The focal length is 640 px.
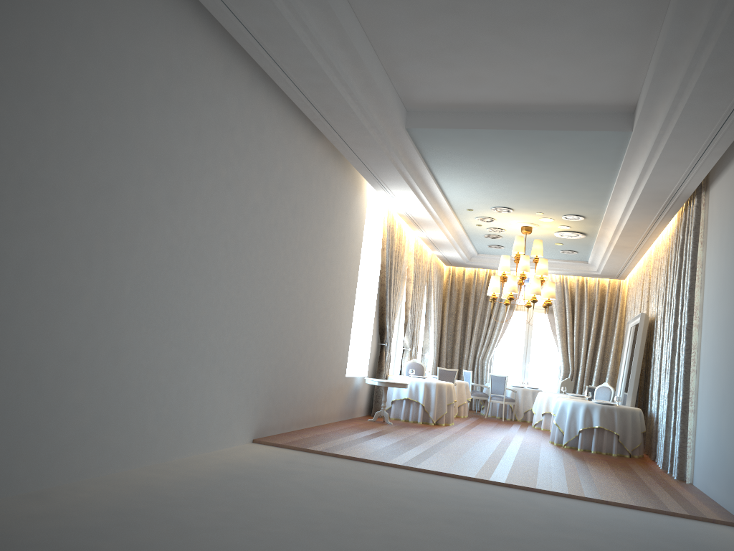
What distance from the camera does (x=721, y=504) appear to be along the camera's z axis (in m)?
7.17

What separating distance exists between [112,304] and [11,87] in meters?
1.81

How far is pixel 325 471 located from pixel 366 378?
17.3ft

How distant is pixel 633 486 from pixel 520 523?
319 centimetres

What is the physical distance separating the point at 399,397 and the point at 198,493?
781cm

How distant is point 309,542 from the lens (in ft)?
13.4

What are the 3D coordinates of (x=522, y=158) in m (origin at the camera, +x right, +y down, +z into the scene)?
(2.30, -1.72, 9.39)

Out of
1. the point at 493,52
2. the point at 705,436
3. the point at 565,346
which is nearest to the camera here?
the point at 493,52

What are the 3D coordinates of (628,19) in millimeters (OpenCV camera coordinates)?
(2426, -2380, 5904)

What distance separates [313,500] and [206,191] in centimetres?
312

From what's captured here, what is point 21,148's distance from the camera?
4.14m

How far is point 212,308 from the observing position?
21.7 feet

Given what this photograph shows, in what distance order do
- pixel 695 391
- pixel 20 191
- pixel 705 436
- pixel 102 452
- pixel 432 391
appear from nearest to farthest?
pixel 20 191, pixel 102 452, pixel 705 436, pixel 695 391, pixel 432 391

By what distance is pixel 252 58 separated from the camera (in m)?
6.99

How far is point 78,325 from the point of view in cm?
477

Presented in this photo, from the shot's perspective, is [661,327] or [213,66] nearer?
[213,66]

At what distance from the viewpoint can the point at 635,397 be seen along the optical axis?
12.0 meters

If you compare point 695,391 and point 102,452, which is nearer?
point 102,452

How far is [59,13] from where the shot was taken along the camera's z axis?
434cm

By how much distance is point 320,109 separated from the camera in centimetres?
771

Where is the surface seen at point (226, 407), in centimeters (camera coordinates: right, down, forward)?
(-157, 147, 708)

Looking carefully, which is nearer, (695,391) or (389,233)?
(695,391)

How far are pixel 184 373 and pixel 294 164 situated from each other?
330 cm
